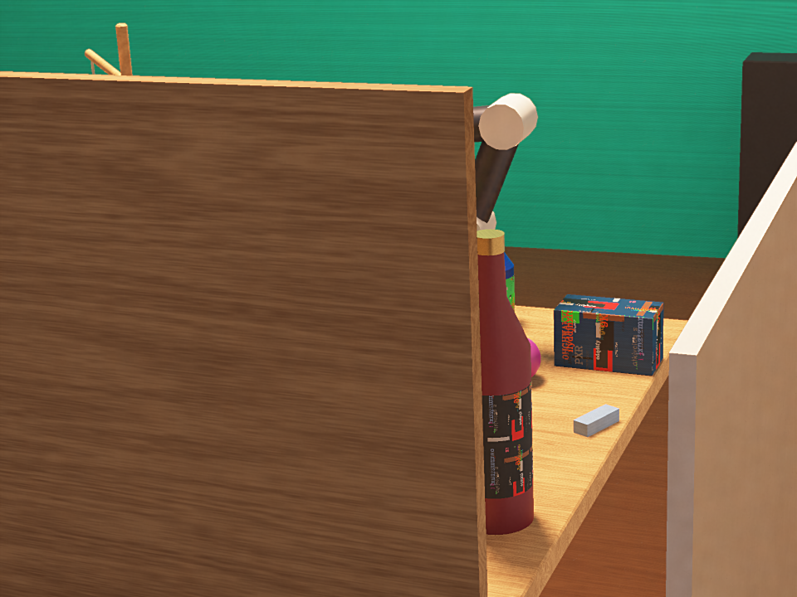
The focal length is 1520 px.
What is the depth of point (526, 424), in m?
1.487
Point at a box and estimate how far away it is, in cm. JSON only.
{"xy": [608, 334], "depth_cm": 188.0}
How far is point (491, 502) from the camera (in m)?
1.498
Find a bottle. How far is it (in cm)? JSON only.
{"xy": [504, 396], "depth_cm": 146.1}
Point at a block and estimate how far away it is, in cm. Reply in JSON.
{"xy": [596, 420], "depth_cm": 172.2}
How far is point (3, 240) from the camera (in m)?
1.302
